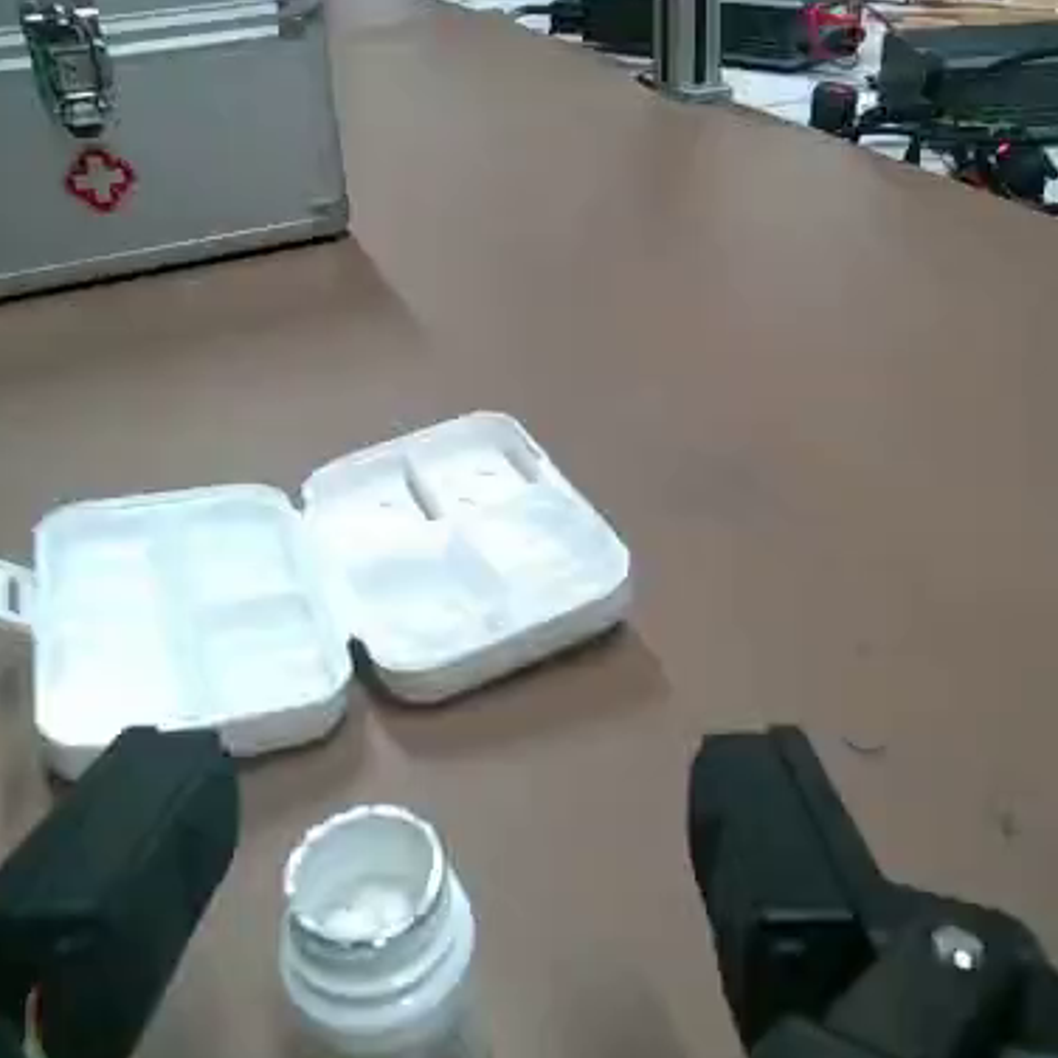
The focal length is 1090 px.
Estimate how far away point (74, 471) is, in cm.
39.8
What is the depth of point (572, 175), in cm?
68.8
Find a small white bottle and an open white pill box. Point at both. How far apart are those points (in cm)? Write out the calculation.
Small white bottle: pixel (375, 921), depth: about 17.9 cm
Open white pill box: pixel (319, 578), depth: about 31.1 cm
Difference across the image: about 5.1 cm
Depth difference = 31.1 - 17.9 = 13.2 cm
Total distance = sqrt(difference across the image^2 + depth difference^2) = sqrt(5.1^2 + 13.2^2) = 14.2 cm
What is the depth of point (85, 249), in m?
0.543
